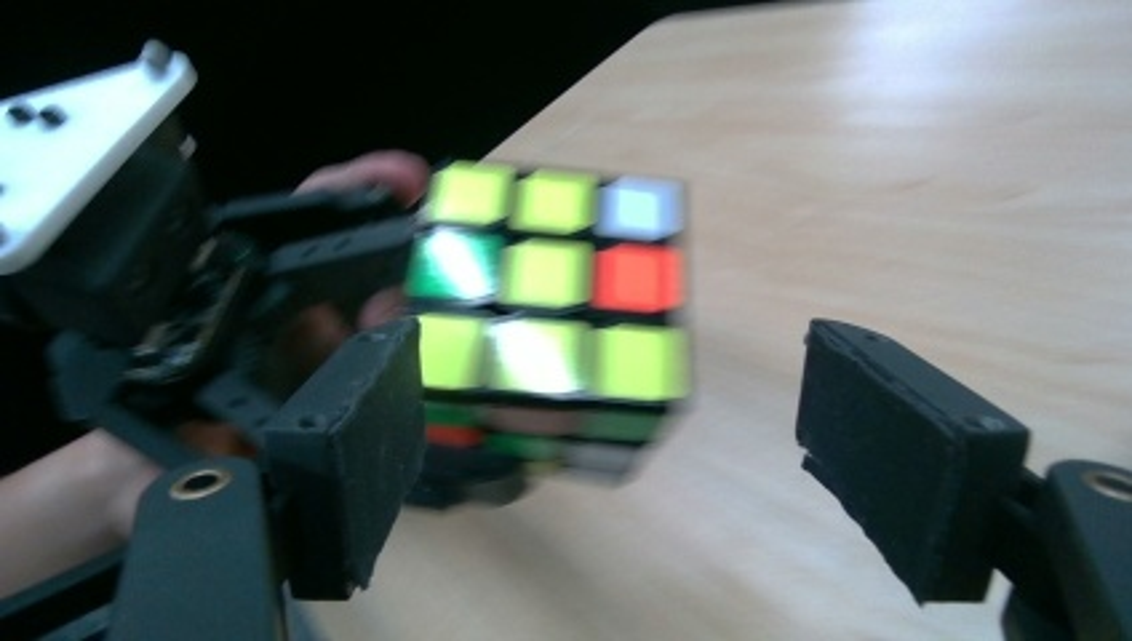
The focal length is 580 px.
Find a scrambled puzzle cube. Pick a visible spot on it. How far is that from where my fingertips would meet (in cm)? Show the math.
Where the fingertips would meet: pixel (610, 354), depth ≈ 11.2 cm
Scrambled puzzle cube: pixel (543, 284), depth ≈ 14.2 cm
Forward = object depth - fingertip depth = 14.2 - 11.2 = 3.0 cm
Right of the fingertips ≈ -1.4 cm
Down from the fingertips ≈ -1.5 cm
Straight-line distance = √(forward² + right² + down²) = √(3.0² + (-1.4)² + (-1.5)²) = 3.6 cm
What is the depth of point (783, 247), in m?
0.307
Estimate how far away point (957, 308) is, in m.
0.240
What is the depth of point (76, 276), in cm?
12.2
